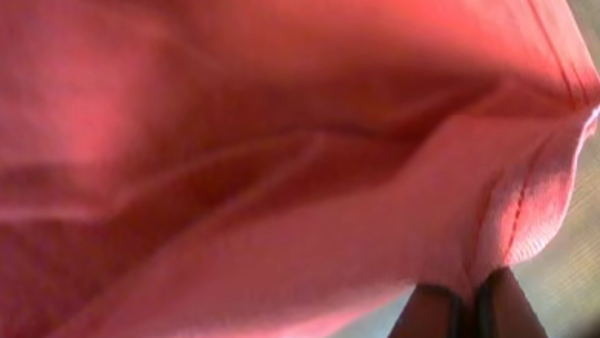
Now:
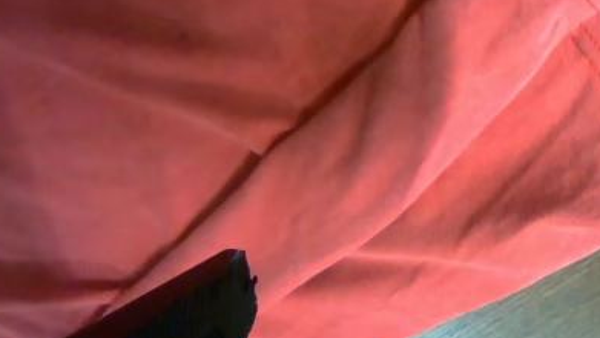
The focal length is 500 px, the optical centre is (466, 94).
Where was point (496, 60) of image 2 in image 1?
out of view
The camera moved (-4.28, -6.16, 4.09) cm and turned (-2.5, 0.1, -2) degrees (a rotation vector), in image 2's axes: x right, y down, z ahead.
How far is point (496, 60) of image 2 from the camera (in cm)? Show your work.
Match in image 1: out of view, so can't triangulate
Estimated depth ≈ 18.2 cm
